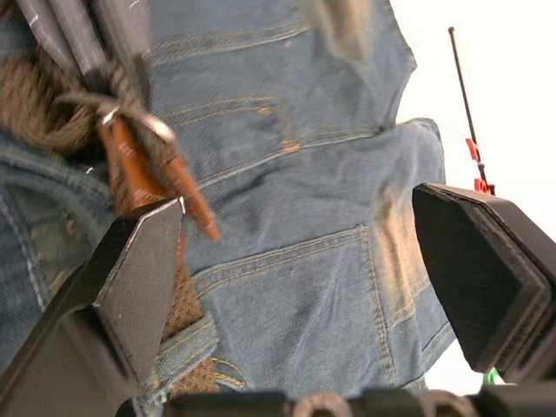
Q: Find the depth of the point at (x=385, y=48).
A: Depth: 40.1 centimeters.
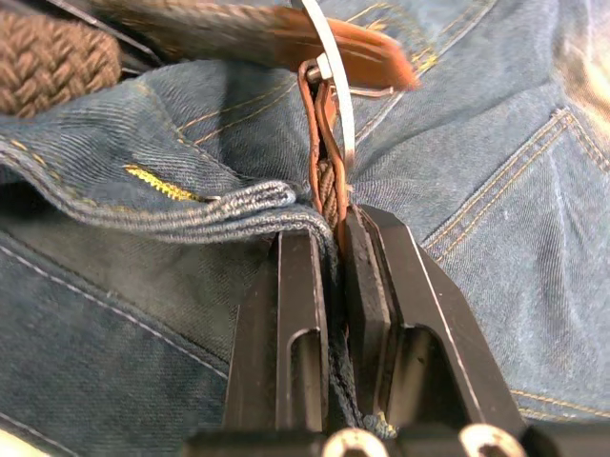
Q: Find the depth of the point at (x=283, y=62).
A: Depth: 12.4 centimeters.
